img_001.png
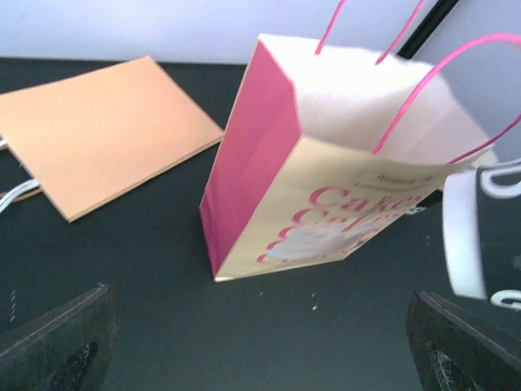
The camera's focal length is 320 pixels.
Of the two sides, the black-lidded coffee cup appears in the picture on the right.
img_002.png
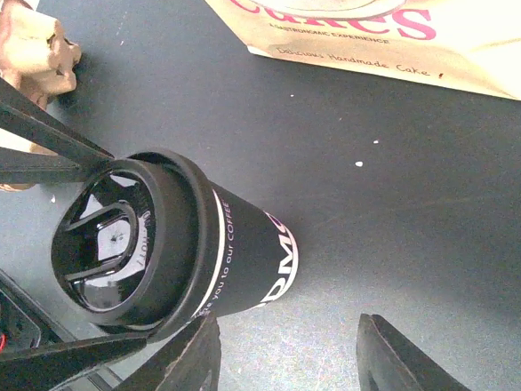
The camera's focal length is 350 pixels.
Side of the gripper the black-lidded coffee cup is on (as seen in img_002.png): left
